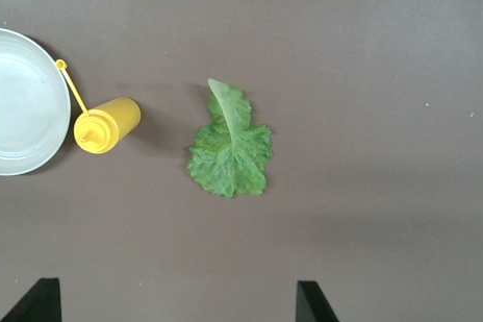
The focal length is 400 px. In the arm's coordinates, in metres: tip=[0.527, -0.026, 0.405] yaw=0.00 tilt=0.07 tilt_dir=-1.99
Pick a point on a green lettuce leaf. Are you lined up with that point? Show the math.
Green lettuce leaf: at (232, 151)
Going straight down, the gripper lands at: (205, 135)
Gap right in the image ≈ 0.036 m
Gap up in the image ≈ -0.019 m
Image right, in the arm's axes = (cos(yaw), sin(yaw)) = (cos(0.00), sin(0.00)) = (1.000, 0.000)
Image up, in the arm's axes = (-sin(yaw), cos(yaw)) = (0.000, 1.000)
Move = gap right · image right + gap up · image up = 0.036 · (1.000, 0.000) + (-0.019) · (0.000, 1.000) = (0.036, -0.019) m
Goal = tip + move = (0.527, -0.026) + (0.036, -0.019) = (0.563, -0.045) m
Length of the move = √(0.036² + (-0.019)²) = 0.041 m
Lined up (within 0.02 m)? 0.041 ≥ 0.02, so no
